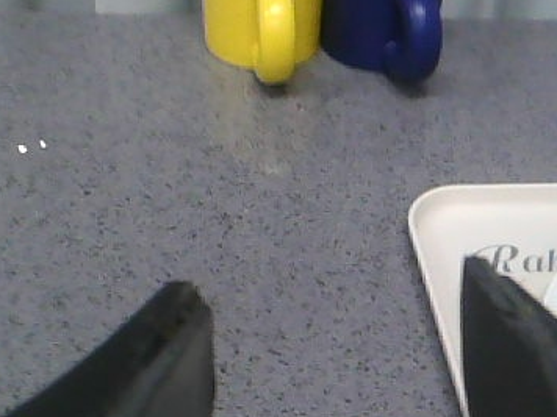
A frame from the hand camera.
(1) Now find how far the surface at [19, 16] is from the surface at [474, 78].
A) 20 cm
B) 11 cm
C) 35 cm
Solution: C
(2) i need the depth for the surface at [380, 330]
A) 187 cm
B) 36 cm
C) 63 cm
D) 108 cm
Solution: B
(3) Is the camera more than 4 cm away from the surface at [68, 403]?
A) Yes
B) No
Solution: A
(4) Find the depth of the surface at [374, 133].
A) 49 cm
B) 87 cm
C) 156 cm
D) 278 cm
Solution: A
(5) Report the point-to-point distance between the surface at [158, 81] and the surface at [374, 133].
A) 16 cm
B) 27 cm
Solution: A
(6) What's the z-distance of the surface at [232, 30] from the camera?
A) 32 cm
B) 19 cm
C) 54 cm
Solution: C
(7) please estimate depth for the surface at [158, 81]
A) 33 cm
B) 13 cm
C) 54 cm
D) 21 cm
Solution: C
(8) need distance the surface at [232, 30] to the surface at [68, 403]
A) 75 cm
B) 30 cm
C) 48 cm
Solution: C
